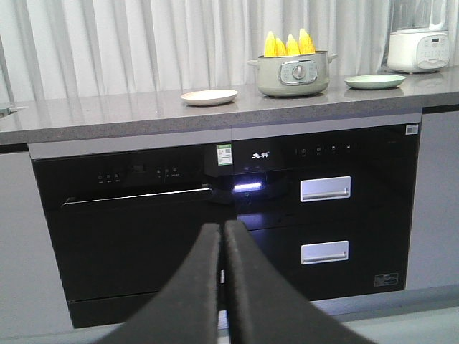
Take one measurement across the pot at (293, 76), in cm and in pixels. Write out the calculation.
Real span ≈ 12.1 cm
Opposite edges: (292, 56), (295, 95)
Apparent span = sqrt((295 - 292)^2 + (95 - 56)^2) = 39 px
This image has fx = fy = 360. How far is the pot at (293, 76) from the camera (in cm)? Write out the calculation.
Distance = focal length * real span / apparent span = 360 * 12.1 / 39 = 111.7 cm
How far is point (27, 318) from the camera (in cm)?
119.6
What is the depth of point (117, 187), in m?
1.078
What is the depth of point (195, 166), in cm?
107.9
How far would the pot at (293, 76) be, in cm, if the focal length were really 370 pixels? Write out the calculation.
Distance = focal length * real span / apparent span = 370 * 12.1 / 39 = 114.8 cm
